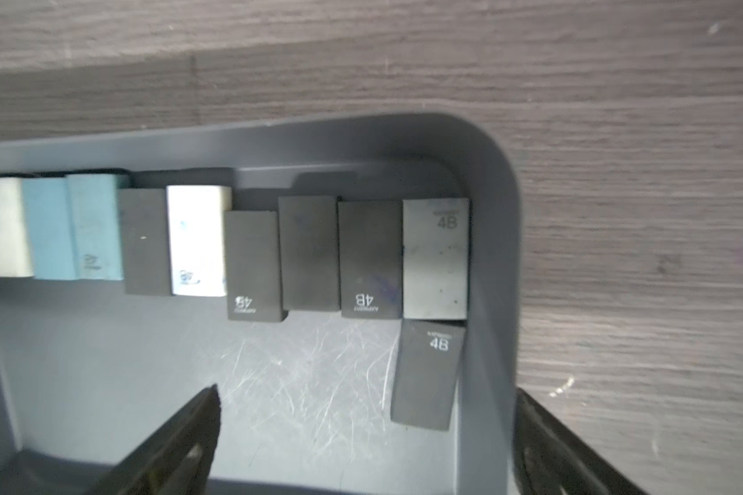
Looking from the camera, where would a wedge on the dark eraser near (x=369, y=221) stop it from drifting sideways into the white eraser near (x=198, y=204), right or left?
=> left
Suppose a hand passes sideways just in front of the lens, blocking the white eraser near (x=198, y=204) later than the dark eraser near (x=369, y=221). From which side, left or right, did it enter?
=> right
